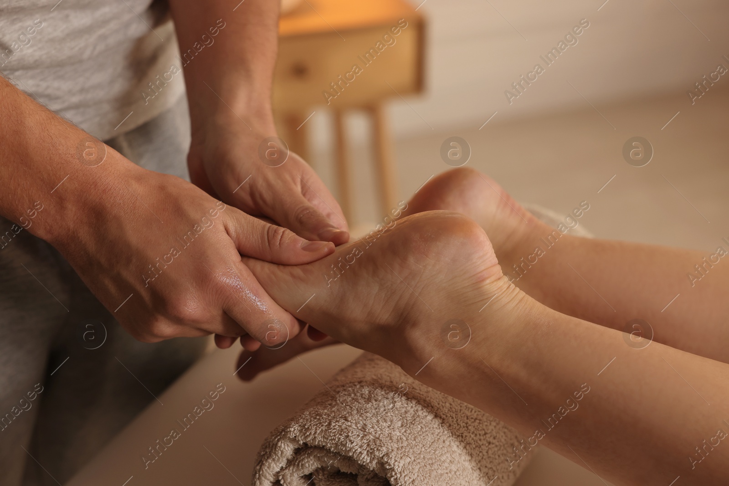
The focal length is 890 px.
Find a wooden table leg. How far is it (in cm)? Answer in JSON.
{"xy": [342, 167], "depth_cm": 185.2}
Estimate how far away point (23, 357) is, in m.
0.858
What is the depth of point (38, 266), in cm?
86.1
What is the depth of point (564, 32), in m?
2.456
